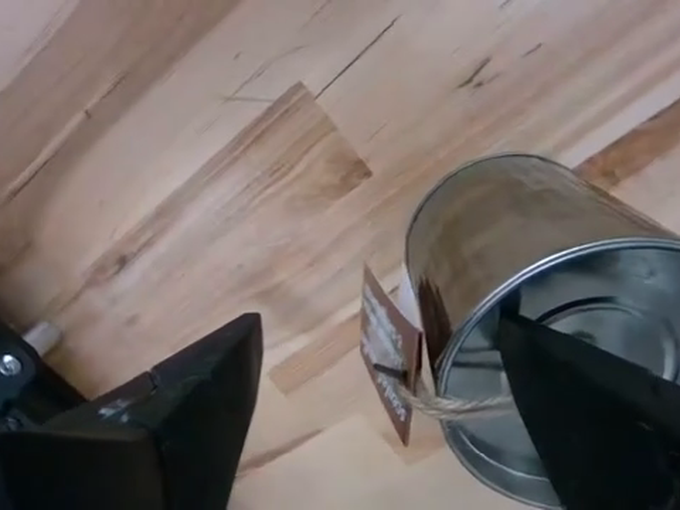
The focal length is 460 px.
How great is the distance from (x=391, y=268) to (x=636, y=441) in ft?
0.43

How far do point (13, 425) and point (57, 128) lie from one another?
5.44 inches

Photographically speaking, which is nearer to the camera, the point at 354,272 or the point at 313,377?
the point at 354,272

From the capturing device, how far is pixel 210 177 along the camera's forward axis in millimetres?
180

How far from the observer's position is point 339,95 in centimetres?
16.4

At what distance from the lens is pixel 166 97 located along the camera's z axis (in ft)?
0.55

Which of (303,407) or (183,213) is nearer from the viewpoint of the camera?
(183,213)

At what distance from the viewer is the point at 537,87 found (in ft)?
0.52

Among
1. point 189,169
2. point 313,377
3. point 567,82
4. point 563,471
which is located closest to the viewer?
point 563,471

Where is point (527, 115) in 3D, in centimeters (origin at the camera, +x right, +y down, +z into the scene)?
(6.7, -5.0, 16.3)

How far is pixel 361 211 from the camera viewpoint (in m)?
0.18

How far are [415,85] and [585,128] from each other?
0.06 meters

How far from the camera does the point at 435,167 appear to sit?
0.17 meters

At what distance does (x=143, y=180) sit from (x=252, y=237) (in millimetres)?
48

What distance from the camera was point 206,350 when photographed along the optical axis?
81 mm

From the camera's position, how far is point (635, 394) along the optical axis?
0.218 feet

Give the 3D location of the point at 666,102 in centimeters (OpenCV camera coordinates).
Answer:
(11.3, -5.3, 15.8)
